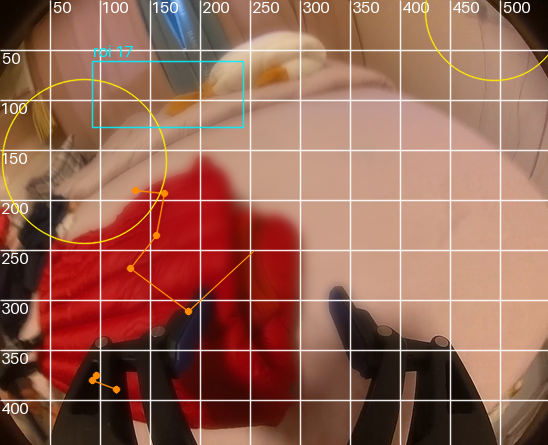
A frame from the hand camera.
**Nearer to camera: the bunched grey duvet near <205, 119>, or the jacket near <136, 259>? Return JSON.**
{"answer": "jacket"}

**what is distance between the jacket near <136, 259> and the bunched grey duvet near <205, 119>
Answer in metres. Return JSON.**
{"answer_m": 0.640}

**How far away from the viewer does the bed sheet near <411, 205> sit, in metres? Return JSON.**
{"answer_m": 0.212}

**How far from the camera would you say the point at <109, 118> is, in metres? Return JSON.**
{"answer_m": 1.017}

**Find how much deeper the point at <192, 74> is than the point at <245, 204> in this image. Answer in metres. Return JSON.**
{"answer_m": 0.702}

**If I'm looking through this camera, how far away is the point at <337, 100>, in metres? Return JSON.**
{"answer_m": 0.504}

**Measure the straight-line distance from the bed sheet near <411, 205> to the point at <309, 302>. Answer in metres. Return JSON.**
{"answer_m": 0.167}

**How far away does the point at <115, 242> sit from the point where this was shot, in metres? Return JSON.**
{"answer_m": 0.171}

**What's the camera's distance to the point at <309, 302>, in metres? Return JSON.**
{"answer_m": 0.181}

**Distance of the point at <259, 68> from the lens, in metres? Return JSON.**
{"answer_m": 0.598}

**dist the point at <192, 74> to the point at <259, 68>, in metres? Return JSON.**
{"answer_m": 0.754}

